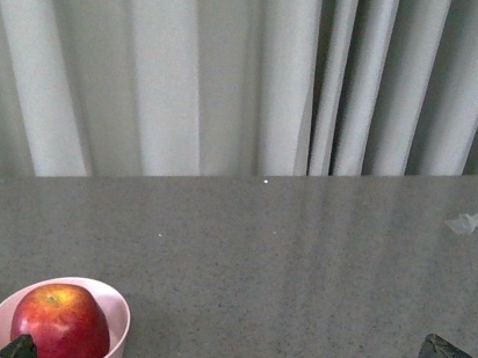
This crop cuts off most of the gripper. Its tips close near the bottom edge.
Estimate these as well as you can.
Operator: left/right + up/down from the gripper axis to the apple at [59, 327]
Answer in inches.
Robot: Shift 4.2 in to the left and 6.2 in down.
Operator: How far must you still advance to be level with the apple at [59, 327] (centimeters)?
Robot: 19.2 cm along the approach axis.
